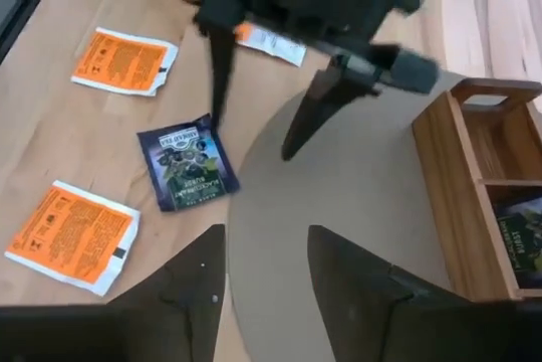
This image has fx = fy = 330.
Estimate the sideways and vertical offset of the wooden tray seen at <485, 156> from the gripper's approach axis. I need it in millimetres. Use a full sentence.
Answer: In the tool frame, pointing the fingers straight at the wooden tray seen at <485, 156> calls for a shift of 213 mm to the right and 26 mm down.
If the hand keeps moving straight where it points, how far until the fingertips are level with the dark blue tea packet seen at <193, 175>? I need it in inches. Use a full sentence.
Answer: For the fingertips to be even with the dark blue tea packet seen at <193, 175>, the arm must advance 6.1 in.
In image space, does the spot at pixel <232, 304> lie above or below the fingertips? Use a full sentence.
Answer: The spot at pixel <232, 304> appears below the fingertips in the photo.
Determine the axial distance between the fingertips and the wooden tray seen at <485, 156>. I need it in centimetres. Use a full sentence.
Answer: The along-axis distance from the fingertips to the wooden tray seen at <485, 156> works out to 19.0 cm.
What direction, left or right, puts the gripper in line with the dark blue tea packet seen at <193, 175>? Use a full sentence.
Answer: Aligning the TCP with the dark blue tea packet seen at <193, 175> requires a shift to the left.
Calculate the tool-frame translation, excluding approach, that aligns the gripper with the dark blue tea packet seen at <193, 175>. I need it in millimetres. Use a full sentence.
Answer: In gripper coordinates, pointing the fingers straight at the dark blue tea packet seen at <193, 175> calls for a shift of 50 mm to the left and 32 mm down.
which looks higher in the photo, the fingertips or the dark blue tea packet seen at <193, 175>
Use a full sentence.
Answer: The dark blue tea packet seen at <193, 175> is higher in the photo.
